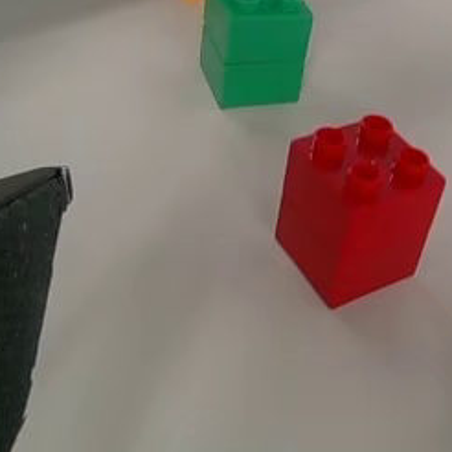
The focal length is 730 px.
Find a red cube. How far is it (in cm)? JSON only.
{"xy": [361, 195], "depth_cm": 17.8}
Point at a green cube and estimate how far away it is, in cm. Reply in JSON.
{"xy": [258, 21], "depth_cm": 24.9}
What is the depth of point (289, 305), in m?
0.198
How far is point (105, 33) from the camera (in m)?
0.297
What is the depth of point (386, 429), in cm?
17.1
